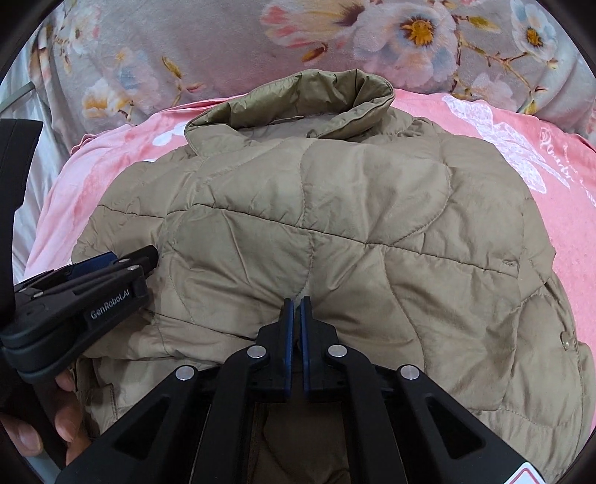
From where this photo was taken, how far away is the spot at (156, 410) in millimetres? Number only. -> 45
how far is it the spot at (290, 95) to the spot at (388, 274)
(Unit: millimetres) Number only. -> 249
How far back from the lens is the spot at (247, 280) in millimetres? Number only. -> 115
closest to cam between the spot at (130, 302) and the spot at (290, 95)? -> spot at (130, 302)
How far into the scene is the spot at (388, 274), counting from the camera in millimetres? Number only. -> 101
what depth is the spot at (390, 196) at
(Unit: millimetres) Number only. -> 114
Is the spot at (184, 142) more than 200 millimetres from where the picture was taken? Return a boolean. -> true
